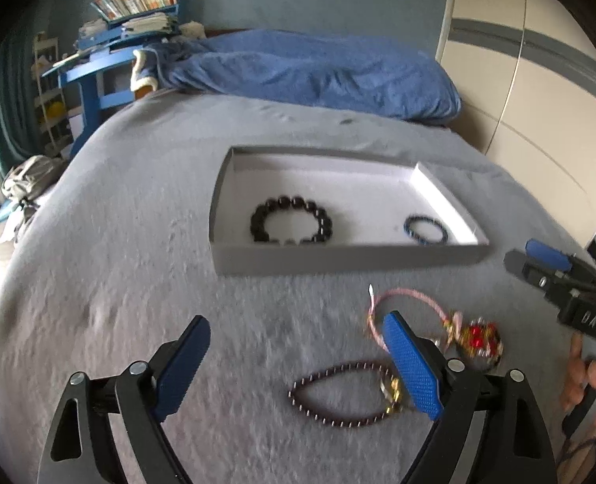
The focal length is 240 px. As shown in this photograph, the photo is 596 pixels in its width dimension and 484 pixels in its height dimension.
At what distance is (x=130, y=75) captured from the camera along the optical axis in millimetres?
1080

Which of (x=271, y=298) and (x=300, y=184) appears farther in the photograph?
(x=300, y=184)

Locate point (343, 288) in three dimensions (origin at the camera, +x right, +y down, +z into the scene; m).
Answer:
(0.037, 0.038, 0.195)

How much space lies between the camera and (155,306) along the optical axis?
159 millimetres

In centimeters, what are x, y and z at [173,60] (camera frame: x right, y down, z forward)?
(-48.3, -71.8, 65.9)

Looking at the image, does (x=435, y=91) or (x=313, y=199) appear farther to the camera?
(x=435, y=91)

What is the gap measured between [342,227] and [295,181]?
0.324 ft

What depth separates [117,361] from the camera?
0.393 ft

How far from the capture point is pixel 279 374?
0.138 m

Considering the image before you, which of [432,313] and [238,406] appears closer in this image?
[238,406]

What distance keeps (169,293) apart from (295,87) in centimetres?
86.8

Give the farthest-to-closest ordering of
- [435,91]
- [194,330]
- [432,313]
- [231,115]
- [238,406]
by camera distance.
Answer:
[435,91], [231,115], [432,313], [238,406], [194,330]

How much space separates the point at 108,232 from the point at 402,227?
0.329m

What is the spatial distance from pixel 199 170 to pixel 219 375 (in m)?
0.271

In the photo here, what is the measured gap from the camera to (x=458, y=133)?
1346 mm

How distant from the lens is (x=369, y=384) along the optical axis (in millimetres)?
137

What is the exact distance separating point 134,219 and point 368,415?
28.1cm

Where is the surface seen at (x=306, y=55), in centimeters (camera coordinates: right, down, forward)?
(3.5, -80.4, 81.7)

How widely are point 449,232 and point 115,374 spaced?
377mm

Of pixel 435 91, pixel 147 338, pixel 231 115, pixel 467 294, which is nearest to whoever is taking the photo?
pixel 147 338

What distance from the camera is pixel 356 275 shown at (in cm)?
20.7

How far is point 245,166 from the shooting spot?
1.032 feet

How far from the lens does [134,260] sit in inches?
7.27
